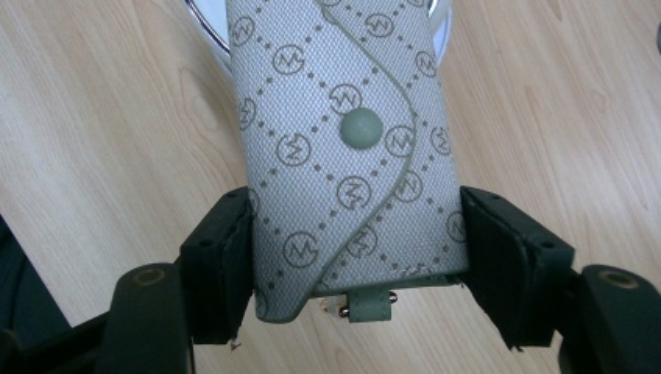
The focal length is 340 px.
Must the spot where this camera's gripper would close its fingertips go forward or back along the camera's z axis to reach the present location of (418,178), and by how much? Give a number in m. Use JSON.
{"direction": "back", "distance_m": 0.026}

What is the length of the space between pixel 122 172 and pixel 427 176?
19.6 centimetres

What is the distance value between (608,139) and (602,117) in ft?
0.062

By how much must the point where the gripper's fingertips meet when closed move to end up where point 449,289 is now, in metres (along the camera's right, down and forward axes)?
(0.081, 0.067, 0.138)

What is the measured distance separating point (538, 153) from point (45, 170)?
1.115 ft

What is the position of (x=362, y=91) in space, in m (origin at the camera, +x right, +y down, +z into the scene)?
(0.008, -0.025, 0.086)

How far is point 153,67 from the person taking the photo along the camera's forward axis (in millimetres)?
211

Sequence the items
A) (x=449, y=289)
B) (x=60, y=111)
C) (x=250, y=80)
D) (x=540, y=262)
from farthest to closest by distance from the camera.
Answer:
(x=449, y=289) → (x=60, y=111) → (x=250, y=80) → (x=540, y=262)

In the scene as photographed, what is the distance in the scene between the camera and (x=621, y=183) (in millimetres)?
279

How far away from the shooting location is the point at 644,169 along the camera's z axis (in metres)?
0.283

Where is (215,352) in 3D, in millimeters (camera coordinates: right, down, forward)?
(-74, 107, 219)

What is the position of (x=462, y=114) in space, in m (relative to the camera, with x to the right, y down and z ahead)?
(0.099, -0.055, 0.252)

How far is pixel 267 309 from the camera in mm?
82

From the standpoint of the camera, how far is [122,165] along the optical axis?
208mm

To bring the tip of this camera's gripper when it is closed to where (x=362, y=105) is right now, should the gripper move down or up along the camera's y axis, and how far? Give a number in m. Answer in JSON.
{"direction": "up", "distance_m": 0.029}

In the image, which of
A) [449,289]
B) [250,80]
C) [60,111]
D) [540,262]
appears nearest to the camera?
[540,262]

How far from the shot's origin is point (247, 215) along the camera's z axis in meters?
0.083

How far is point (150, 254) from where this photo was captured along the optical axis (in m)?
0.211

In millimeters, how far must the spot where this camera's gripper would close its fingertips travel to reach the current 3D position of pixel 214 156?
138

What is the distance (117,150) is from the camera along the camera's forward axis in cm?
20.8

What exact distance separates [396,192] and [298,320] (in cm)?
17.4

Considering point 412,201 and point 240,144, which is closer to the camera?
point 412,201

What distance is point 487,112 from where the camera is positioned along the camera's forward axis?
0.255m

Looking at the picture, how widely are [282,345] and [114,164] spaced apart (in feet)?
0.521

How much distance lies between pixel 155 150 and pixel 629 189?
367 millimetres

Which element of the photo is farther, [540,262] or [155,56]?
[155,56]

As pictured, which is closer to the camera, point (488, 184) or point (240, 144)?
point (240, 144)
